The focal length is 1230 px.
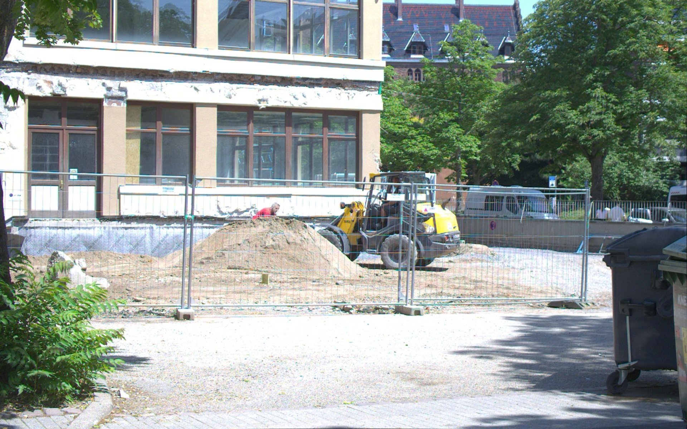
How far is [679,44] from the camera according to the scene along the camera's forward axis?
4985cm

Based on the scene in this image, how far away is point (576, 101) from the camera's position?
160 feet

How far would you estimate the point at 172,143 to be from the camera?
37399 mm

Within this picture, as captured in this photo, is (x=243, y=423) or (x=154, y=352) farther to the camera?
(x=154, y=352)

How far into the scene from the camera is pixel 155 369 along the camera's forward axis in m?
12.0

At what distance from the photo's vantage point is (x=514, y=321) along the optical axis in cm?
1800

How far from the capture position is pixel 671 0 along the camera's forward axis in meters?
49.2

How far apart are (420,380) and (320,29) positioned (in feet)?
113

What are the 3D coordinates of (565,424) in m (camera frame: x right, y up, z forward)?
(1.68, -1.60, 9.17)

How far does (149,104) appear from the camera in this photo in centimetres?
3702

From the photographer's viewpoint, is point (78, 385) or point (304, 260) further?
point (304, 260)

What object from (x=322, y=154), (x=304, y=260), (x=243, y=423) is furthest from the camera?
(x=322, y=154)

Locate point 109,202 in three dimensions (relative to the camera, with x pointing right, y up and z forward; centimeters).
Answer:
(-689, 22, 3649)

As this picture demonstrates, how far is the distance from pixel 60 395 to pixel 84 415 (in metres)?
0.27

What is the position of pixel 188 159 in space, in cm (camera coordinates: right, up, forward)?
(-501, 164, 4016)

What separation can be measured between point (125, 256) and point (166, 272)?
398cm

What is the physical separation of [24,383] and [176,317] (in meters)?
8.77

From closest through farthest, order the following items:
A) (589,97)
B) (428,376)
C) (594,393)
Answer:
(594,393) → (428,376) → (589,97)

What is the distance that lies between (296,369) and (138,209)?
82.9 ft

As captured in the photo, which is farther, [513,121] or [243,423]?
[513,121]

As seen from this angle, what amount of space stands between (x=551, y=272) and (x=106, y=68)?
47.5 feet

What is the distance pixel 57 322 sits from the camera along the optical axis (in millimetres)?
9102

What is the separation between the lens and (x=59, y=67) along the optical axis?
35.6m
